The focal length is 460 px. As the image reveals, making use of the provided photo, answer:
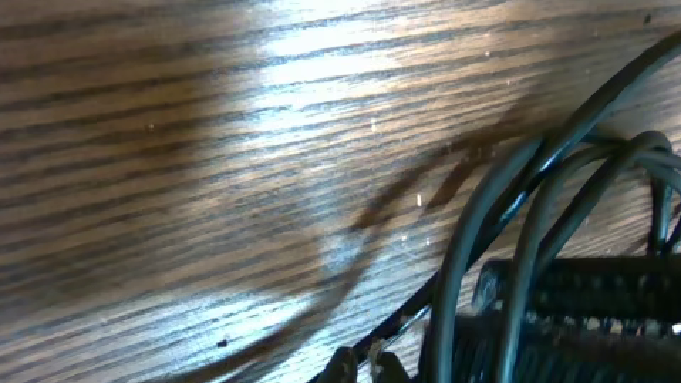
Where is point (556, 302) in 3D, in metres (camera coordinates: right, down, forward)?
(0.049, 0.025, 0.100)

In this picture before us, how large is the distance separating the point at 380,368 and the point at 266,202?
0.130ft

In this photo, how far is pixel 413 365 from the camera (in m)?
0.13

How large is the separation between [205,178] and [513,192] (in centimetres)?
7.1

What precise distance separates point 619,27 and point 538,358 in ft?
0.28

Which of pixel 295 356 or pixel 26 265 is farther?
pixel 295 356

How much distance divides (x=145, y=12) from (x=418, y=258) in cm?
7.9

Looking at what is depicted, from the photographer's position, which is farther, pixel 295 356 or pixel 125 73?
pixel 295 356

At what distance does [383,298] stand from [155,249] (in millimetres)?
55

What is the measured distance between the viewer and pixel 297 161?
0.10 meters

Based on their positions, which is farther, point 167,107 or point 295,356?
point 295,356

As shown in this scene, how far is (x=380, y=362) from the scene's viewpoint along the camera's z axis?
3.30 inches

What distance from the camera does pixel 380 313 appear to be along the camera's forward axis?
0.388 feet

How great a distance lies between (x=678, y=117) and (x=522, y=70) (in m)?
0.06

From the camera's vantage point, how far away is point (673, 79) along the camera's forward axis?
12.3cm

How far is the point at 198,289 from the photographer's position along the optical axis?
99 mm

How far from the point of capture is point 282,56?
0.285 ft

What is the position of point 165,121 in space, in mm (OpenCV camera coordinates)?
(-31, -12, 84)

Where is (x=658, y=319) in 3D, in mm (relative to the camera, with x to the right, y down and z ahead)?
(63, 25, 86)

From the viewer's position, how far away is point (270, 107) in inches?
3.53

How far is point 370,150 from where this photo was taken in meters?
0.10
